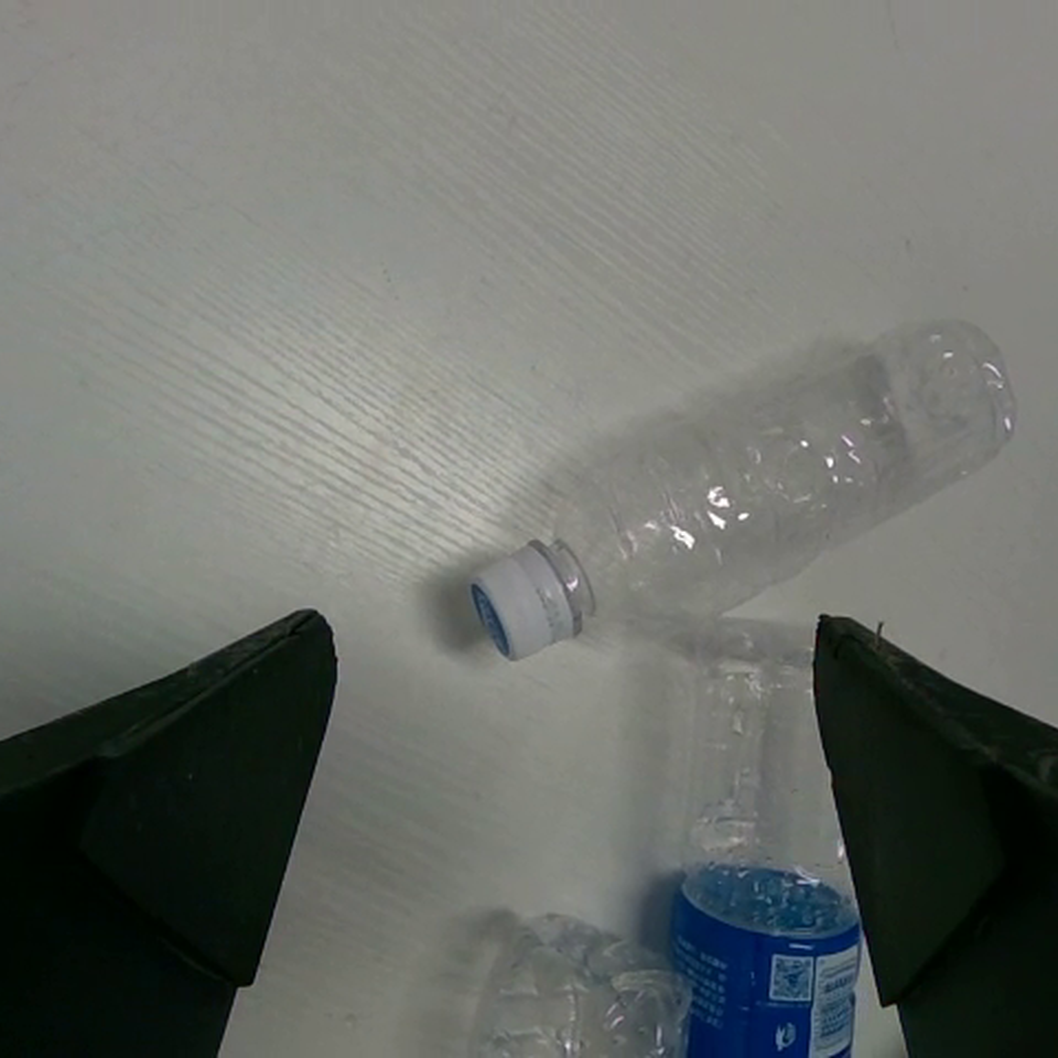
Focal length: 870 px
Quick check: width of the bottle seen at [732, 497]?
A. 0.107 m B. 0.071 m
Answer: B. 0.071 m
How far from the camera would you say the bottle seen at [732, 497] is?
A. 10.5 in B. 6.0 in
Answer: A. 10.5 in
